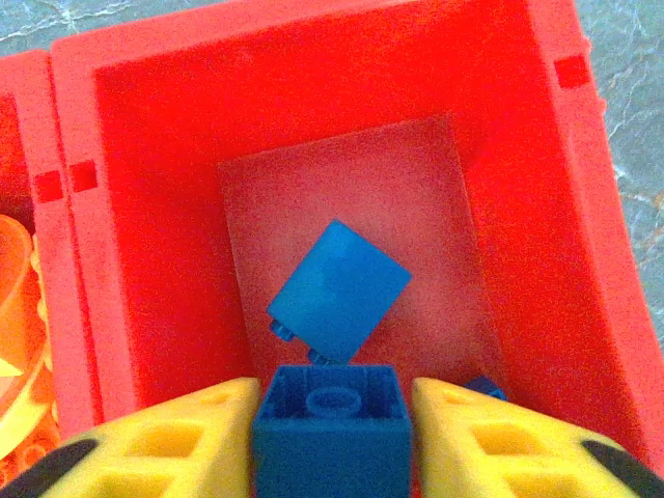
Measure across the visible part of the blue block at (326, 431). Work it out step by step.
Real size ≈ 3.1 cm
Edge pixels: (252, 431), (411, 431)
Size in the image = 411 − 252 = 159 px
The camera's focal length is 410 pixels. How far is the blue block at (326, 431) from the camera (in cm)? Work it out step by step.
Distance from the camera = focal length × real size / size in the image = 410 × 3.1 / 159 = 8.0 cm
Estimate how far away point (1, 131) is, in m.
0.10
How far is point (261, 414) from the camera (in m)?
0.08
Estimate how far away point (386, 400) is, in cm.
10.0
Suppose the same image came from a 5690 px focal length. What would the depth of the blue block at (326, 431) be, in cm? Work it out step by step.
Distance from the camera = focal length × real size / size in the image = 5690 × 3.1 / 159 = 110.9 cm
